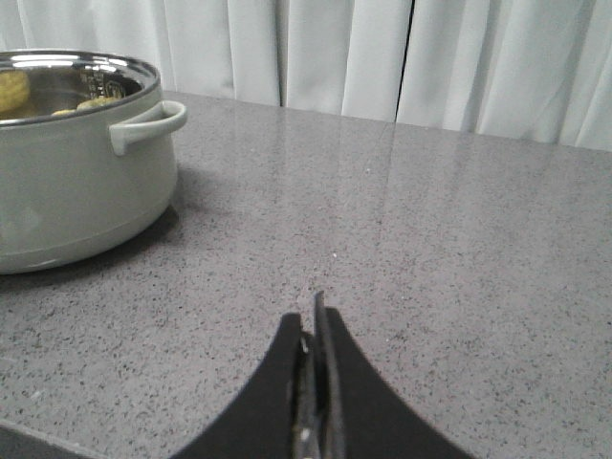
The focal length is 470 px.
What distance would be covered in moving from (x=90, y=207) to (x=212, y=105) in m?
0.478

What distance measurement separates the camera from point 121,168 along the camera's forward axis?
1.240 feet

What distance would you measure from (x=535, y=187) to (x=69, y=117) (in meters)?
0.513

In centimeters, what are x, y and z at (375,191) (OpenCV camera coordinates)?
(8.5, -3.1, 55.3)

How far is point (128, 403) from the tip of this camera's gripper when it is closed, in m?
0.220

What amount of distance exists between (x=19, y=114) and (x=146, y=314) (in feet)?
0.942

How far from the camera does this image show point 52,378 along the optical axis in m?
0.303

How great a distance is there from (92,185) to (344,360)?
32.9 cm

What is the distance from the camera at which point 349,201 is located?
52.9 centimetres

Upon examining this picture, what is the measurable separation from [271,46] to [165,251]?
479mm

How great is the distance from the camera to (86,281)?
1.269 ft

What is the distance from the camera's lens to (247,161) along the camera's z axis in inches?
24.22

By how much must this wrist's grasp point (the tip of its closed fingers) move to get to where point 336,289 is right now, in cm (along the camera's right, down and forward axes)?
(2.5, 2.7, 27.6)

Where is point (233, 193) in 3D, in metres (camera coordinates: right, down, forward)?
(-0.079, -0.028, 0.533)

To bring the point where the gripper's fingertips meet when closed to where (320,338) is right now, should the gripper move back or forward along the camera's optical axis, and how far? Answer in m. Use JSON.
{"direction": "back", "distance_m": 0.019}

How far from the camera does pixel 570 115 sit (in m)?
0.699

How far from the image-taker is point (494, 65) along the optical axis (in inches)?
27.57

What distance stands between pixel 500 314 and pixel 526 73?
1.485ft

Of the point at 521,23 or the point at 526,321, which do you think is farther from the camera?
the point at 521,23

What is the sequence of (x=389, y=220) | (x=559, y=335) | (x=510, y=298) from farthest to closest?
(x=389, y=220) → (x=510, y=298) → (x=559, y=335)

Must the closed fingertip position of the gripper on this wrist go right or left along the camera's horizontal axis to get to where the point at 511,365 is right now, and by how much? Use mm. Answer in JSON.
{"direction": "right", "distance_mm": 141}

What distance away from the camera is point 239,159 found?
0.620m

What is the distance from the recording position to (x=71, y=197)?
358 millimetres

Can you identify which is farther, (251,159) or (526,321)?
(251,159)

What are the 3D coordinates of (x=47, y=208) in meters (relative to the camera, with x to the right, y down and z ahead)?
(-0.190, -0.007, 0.352)

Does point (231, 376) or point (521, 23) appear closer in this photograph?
point (231, 376)

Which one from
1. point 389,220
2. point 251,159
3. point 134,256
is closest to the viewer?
point 134,256
